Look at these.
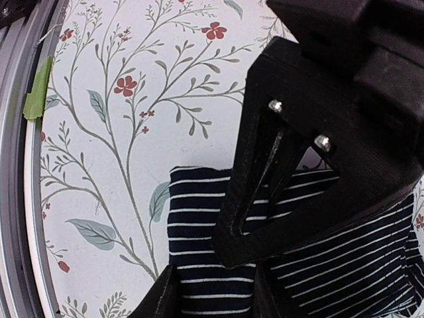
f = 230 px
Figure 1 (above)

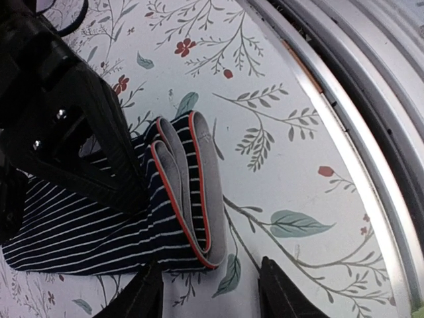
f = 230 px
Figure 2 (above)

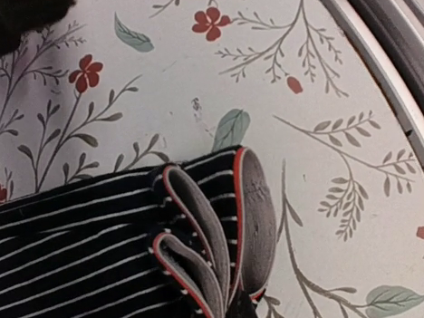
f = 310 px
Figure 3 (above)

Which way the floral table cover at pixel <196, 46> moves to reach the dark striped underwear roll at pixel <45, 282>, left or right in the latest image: left.
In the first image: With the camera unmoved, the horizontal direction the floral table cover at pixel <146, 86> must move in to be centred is right.
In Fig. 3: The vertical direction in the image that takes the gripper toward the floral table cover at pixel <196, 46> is up.
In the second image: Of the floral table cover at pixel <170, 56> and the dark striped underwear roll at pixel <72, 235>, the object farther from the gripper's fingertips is the floral table cover.
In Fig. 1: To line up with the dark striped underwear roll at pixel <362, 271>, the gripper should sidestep right.
